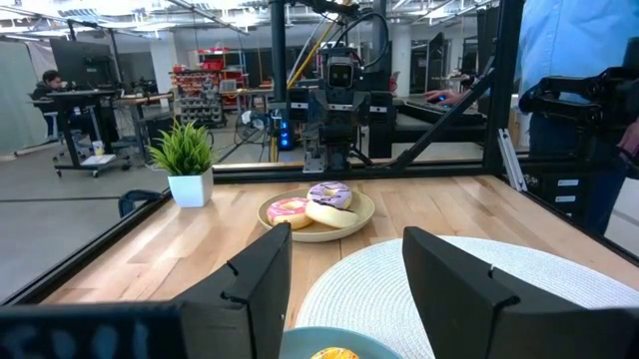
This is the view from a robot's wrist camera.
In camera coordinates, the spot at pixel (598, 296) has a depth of 0.3 meters.
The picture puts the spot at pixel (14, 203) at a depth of 2.6 meters.
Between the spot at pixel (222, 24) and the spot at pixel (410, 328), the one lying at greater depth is the spot at pixel (222, 24).
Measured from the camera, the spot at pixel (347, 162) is 0.7 meters away.
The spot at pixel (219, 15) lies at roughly 4.2 meters from the camera.
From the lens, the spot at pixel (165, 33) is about 4.2 meters away.
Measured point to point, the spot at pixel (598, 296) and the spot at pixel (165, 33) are 5.0 meters apart.
